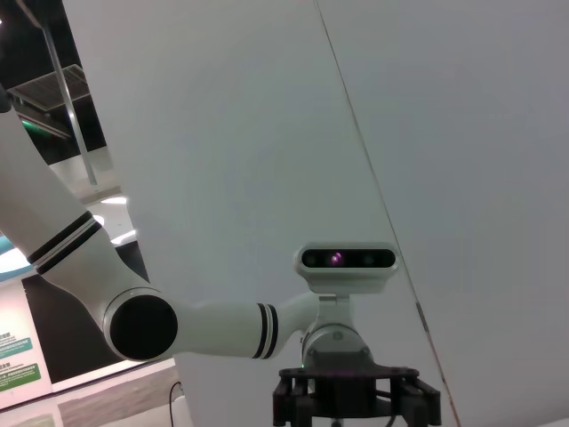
camera to the spot at (445,20) distance pls
Tell me briefly. Answer: Roughly 80.7 cm from the viewpoint.
What's the camera depth reading for the spot at (452,376)? Tell me briefly. Answer: It's about 80.4 cm away.
If I'm looking through this camera, how far away is the spot at (548,252)? Tell me briefly. Answer: Maybe 77.8 cm.
Work out how far the spot at (225,395) is from the camera's viewpoint. Tell me briefly. Answer: It's roughly 84.6 cm from the lens.
Guess how far the spot at (474,22) is from the lens. Tell me briefly. Answer: It's roughly 80.0 cm from the lens.
need distance the spot at (474,22) to the spot at (540,180)
Tell me briefly. Answer: 25.0 cm
what is distance of the spot at (193,212) to the camera
Tell me briefly. Answer: It's 87.3 cm away.
What's the camera's distance to the spot at (540,180)? Tell me briefly. Answer: Depth: 77.9 cm.
